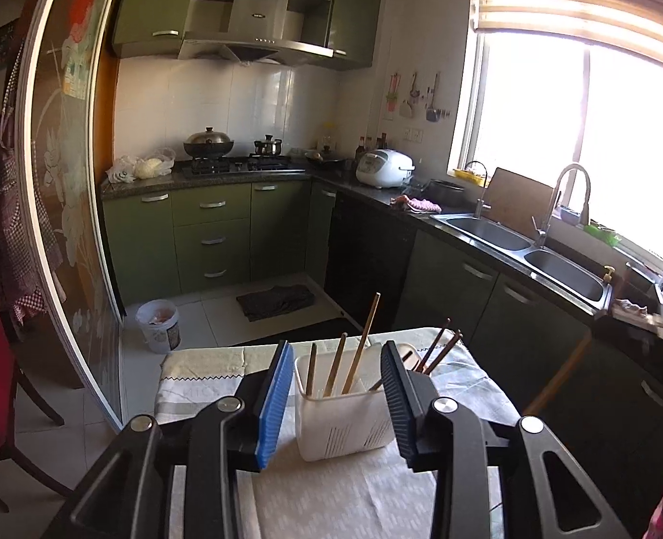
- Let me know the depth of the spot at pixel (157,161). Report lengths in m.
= 1.46
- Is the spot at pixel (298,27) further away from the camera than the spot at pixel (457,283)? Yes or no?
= yes
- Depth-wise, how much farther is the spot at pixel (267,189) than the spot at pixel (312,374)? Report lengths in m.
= 1.40
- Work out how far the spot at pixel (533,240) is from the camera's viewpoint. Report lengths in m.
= 1.14
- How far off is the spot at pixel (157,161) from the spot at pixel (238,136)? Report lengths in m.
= 0.66
